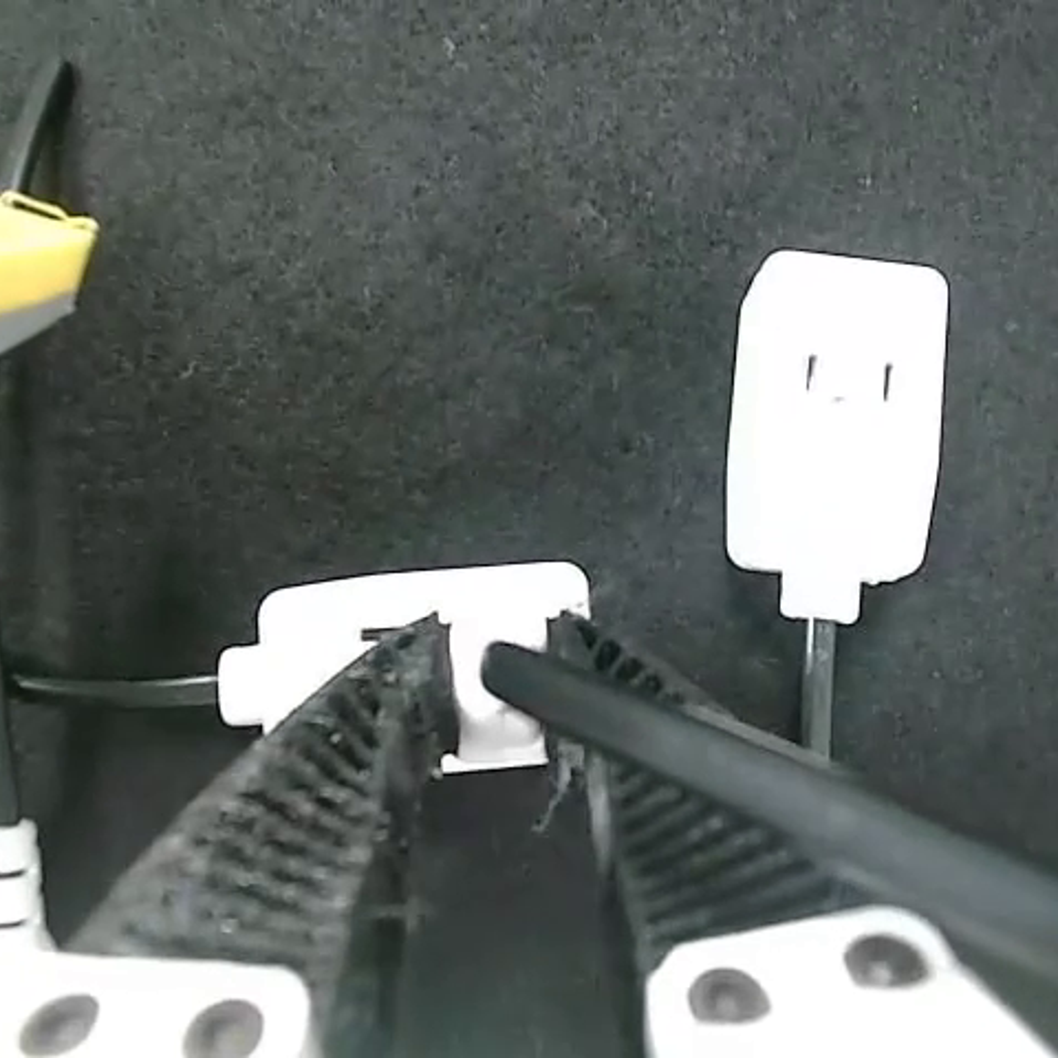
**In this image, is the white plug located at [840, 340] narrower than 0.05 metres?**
Yes.

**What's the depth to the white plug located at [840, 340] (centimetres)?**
15.3 centimetres from the camera.

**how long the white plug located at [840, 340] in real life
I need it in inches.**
2.2 inches or so.

